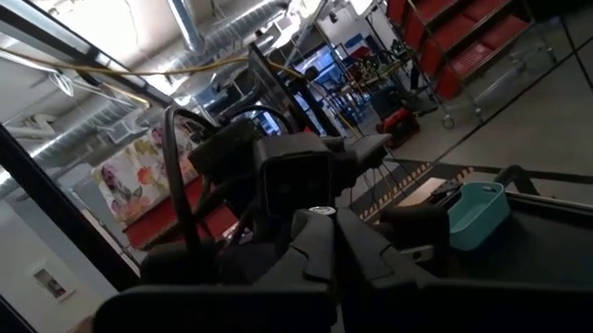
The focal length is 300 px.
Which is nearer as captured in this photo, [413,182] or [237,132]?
[237,132]

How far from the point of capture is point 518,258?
499 mm

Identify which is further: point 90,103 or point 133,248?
point 90,103

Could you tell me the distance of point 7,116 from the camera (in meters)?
3.40

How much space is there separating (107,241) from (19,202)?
553.8 centimetres

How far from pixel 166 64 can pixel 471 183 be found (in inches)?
173.08

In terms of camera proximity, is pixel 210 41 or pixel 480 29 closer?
pixel 480 29

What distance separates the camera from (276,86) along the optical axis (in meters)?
1.07

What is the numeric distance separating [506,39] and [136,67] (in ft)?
14.65

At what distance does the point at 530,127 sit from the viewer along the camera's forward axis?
2.45 meters

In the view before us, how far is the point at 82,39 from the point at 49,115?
2545 millimetres

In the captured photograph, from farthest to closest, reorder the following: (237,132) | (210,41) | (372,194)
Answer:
(210,41), (372,194), (237,132)

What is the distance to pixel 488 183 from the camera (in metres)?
0.62

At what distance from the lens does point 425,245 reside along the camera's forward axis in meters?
0.20

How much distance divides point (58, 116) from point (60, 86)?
30.10 inches

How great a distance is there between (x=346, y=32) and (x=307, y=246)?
5336 millimetres

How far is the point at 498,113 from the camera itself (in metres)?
3.02

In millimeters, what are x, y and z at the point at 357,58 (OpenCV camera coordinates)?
(923, -1747, 4789)

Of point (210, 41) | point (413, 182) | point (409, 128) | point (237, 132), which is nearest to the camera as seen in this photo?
point (237, 132)

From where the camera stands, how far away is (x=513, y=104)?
2.98 meters

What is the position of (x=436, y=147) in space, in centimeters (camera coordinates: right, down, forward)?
(148.0, -22.2, 322.9)

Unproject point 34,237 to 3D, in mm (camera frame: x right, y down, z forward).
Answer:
(-4058, 1062, 4563)

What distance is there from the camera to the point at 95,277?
476.9 cm
